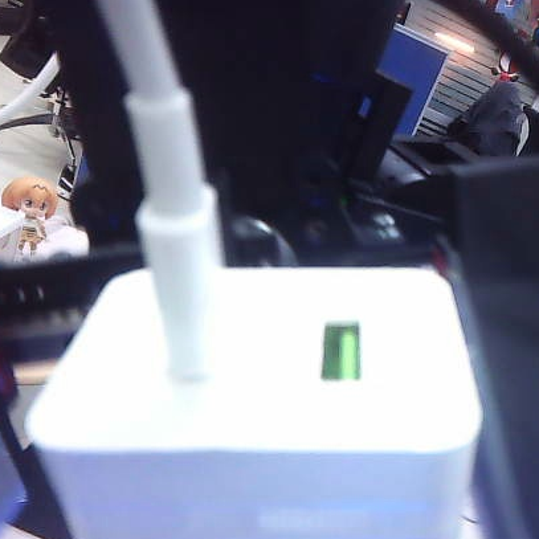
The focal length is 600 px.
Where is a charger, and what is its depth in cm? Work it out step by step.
Location: (256, 446)
Endpoints: (39, 450), (472, 450)
Span in the image = 472 - 39 = 433 px
Real span ≈ 3.9 cm
Distance = focal length · real span / span in the image = 600 · 3.9 / 433 = 5.4 cm
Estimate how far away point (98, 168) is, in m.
0.121
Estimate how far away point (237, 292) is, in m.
0.067
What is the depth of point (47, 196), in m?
0.689
